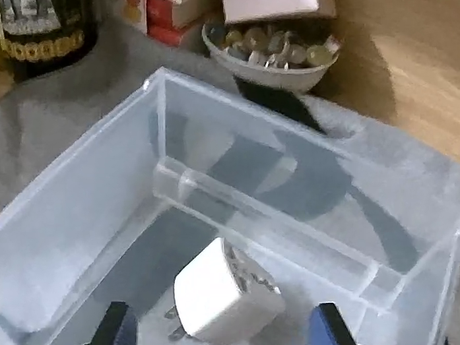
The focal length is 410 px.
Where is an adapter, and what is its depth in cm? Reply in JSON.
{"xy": [228, 309], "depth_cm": 15.2}
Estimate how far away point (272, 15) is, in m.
0.265
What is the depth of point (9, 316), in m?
0.160
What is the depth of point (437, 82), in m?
0.298
